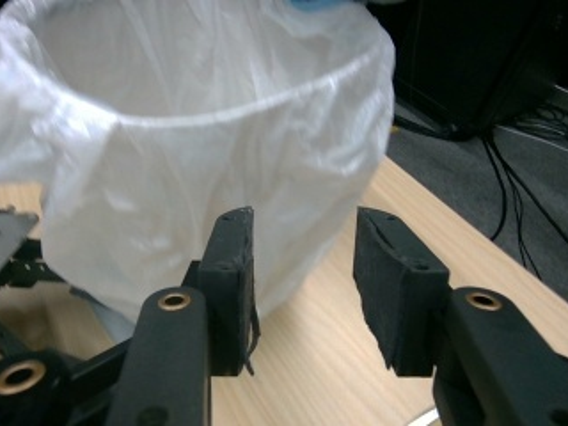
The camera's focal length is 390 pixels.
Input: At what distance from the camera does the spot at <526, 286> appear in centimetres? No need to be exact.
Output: 43 cm
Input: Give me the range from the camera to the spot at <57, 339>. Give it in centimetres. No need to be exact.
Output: 33 cm
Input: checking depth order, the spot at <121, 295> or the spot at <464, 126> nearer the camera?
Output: the spot at <121, 295>
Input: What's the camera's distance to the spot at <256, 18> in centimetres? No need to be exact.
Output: 30 cm
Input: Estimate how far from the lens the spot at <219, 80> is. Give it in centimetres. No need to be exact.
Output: 35 cm
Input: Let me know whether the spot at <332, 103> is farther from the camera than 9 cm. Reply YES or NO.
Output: YES
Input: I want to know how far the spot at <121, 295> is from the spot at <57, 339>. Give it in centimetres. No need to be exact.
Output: 15 cm
